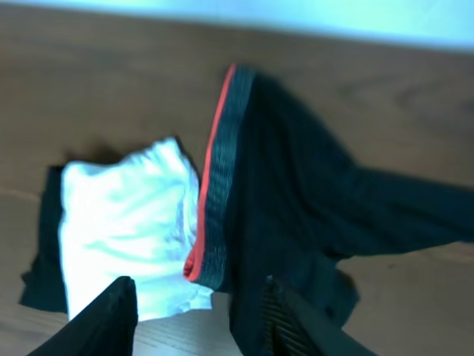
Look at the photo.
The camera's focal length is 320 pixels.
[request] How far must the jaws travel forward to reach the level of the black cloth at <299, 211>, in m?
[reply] approximately 0.330m
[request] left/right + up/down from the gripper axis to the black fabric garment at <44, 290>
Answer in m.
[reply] 0.205m to the left; 0.248m down
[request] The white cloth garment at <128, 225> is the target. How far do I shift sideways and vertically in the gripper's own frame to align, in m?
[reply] 0.092m to the left; 0.170m down
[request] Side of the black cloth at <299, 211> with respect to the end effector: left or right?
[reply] right
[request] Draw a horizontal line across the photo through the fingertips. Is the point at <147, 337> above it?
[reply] no
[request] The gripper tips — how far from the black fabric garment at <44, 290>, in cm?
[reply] approximately 40.3cm
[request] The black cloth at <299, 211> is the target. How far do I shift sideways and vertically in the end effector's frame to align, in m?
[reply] 0.147m to the right; 0.179m down
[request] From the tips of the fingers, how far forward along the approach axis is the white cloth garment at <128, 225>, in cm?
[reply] approximately 27.9cm
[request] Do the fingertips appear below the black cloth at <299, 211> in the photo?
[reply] yes
